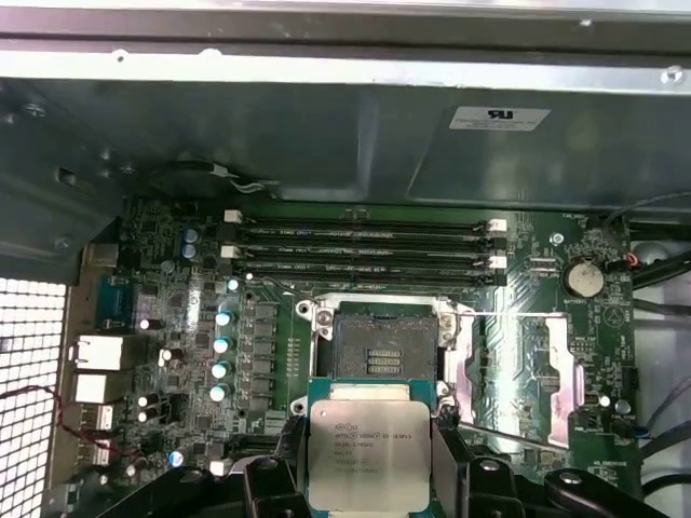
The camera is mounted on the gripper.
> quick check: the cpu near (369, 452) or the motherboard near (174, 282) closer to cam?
cpu
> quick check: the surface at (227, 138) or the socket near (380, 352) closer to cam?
surface at (227, 138)
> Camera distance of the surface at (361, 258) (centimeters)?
25.1
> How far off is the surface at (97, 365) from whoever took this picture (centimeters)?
21.8
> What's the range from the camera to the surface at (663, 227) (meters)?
0.266
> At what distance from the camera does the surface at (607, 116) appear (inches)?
5.4
